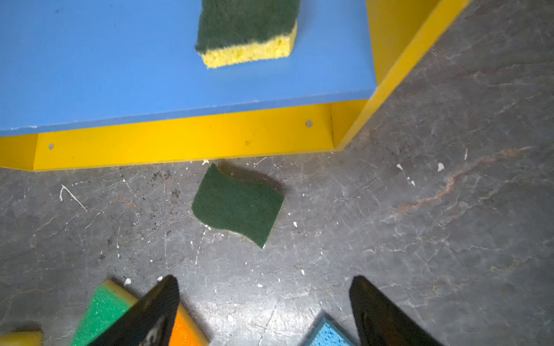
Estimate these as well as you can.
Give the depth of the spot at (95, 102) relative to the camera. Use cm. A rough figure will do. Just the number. 16
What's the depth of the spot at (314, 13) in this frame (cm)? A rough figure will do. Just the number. 14
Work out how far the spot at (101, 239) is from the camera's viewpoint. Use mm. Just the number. 300
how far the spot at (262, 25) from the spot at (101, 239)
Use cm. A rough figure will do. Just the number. 36
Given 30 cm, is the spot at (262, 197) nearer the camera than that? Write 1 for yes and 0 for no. 1
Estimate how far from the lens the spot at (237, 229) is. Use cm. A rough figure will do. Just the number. 25
